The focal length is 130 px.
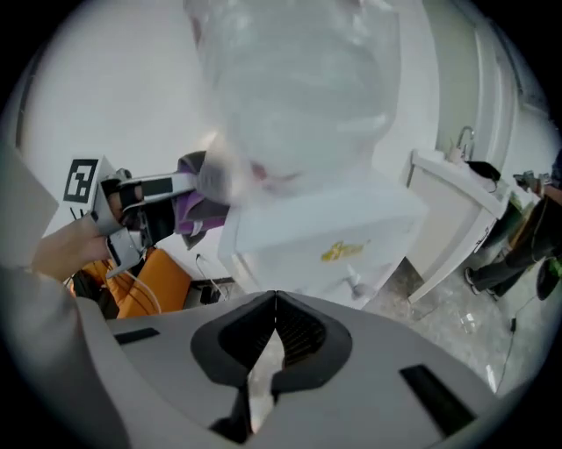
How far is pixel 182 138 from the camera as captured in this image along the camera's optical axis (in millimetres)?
375

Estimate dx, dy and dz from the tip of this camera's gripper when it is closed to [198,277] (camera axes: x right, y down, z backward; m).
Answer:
(-0.634, 0.365, -0.826)

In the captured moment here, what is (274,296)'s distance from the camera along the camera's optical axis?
0.10 metres

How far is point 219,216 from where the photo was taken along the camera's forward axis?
0.18m

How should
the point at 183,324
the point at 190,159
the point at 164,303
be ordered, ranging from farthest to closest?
the point at 164,303 > the point at 190,159 > the point at 183,324

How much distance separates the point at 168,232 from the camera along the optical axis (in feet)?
0.56

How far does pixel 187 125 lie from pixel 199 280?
1061mm

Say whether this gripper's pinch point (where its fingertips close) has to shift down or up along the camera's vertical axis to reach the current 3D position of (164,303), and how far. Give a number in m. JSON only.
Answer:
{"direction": "down", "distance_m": 0.438}

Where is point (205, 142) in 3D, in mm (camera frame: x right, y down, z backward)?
(-264, -304, -400)

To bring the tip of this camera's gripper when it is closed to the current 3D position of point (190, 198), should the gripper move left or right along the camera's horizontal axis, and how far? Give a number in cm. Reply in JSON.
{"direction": "left", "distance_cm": 11.0}

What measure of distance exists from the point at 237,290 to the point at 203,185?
995mm

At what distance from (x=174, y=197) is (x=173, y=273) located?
0.95 m

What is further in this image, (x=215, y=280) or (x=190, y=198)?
(x=215, y=280)

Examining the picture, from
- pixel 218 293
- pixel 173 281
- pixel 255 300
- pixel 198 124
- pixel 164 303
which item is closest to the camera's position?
pixel 255 300

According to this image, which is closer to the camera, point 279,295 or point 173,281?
point 279,295

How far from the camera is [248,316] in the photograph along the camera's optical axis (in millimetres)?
71

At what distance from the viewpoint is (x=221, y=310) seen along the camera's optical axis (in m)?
0.07

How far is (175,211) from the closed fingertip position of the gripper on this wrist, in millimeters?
153

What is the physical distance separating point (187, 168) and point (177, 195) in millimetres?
40

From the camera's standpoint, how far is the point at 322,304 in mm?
83

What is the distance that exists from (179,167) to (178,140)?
1.341 ft

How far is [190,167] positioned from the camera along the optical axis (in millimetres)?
152

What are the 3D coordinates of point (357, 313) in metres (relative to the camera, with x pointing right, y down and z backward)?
(0.049, 0.055, -0.066)

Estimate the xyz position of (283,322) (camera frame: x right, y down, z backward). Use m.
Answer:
(0.004, 0.079, -0.094)

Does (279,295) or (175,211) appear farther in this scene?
(175,211)

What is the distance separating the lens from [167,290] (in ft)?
2.18

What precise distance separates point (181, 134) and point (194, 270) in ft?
2.91
